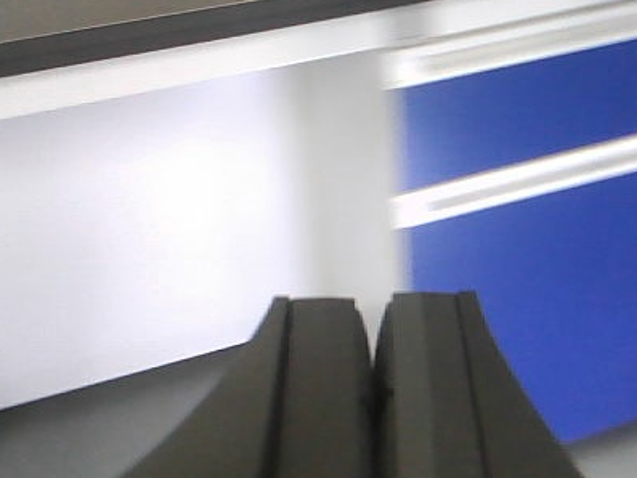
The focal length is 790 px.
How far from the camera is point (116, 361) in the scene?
1206mm

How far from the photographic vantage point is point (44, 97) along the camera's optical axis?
51.8 centimetres

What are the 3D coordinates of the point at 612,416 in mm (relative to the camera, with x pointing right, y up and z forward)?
(384, -231, 1051)

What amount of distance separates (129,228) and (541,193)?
559 millimetres

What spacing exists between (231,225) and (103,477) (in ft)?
1.279

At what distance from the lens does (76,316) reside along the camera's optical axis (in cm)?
112.7

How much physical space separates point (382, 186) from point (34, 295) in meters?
0.587

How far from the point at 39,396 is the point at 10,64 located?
818 millimetres

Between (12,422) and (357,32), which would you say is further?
(12,422)

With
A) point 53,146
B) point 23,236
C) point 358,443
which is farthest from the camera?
point 23,236

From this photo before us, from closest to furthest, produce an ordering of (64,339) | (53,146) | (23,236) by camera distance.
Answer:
(53,146) < (23,236) < (64,339)

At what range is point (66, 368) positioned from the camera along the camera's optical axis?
3.901ft

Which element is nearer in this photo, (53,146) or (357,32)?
(357,32)

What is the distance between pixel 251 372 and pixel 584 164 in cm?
65.5

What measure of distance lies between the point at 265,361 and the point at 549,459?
3.6cm

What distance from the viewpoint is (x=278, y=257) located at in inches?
45.47

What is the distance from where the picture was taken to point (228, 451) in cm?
8.5

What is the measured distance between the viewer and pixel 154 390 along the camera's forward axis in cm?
121.8

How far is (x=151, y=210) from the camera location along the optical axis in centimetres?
103.5

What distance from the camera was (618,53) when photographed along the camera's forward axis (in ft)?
2.068

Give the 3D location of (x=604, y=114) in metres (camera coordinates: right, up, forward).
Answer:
(0.248, 0.107, 0.668)

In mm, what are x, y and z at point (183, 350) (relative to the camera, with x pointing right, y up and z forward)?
(-199, -163, 1225)
